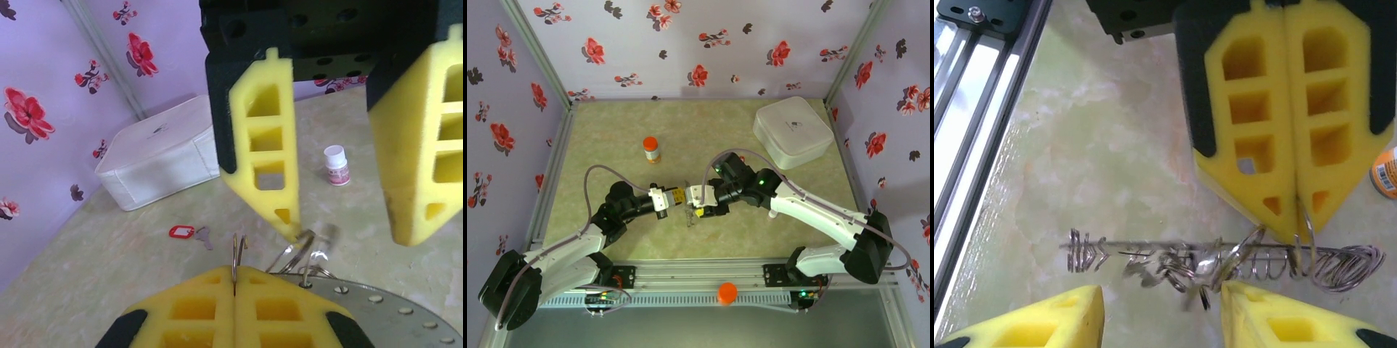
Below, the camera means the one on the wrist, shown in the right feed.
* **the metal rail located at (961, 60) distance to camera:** 28.1 centimetres.
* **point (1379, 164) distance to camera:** 35.1 centimetres.
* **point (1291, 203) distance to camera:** 8.8 centimetres.
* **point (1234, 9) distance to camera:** 7.7 centimetres.
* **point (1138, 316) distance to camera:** 26.0 centimetres.
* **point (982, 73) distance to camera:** 28.4 centimetres.
